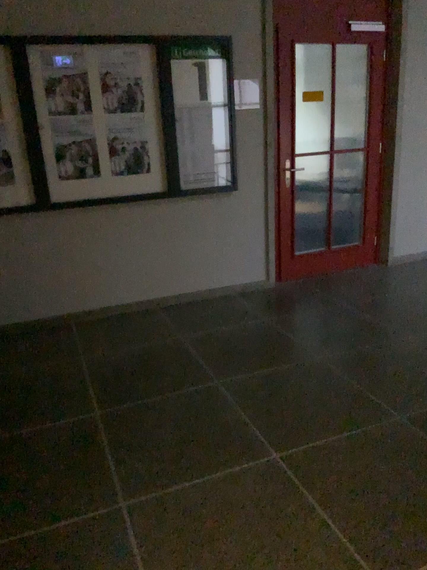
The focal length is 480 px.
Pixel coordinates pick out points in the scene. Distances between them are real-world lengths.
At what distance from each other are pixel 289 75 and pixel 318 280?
1.76 metres

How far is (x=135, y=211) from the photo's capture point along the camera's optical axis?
12.1 ft

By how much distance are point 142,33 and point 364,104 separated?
207 cm

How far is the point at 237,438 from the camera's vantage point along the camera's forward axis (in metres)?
2.21

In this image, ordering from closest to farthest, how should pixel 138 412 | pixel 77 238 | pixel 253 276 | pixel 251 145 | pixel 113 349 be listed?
pixel 138 412
pixel 113 349
pixel 77 238
pixel 251 145
pixel 253 276

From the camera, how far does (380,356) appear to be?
9.45 ft

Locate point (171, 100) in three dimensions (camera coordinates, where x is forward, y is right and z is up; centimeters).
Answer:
(355, -31, 133)

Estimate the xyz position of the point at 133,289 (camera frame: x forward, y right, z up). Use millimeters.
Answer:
(3830, -637, -86)

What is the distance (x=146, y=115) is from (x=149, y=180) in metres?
0.47

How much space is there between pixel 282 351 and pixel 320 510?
131cm

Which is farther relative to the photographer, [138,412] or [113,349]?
[113,349]

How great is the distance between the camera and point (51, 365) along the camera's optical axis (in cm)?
298

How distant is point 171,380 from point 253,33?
2678 mm

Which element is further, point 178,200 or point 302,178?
point 302,178

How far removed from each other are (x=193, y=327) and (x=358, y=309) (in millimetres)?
1256

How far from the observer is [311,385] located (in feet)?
8.61

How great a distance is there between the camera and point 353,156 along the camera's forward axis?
4.37 m

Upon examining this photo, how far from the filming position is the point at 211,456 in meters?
2.09

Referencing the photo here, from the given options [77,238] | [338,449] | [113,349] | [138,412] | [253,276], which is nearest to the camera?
[338,449]

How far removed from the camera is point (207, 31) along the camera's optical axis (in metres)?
3.50

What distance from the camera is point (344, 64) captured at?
4.07 m

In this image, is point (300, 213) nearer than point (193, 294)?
No

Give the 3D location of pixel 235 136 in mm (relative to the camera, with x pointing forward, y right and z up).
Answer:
(3814, 186, 1145)
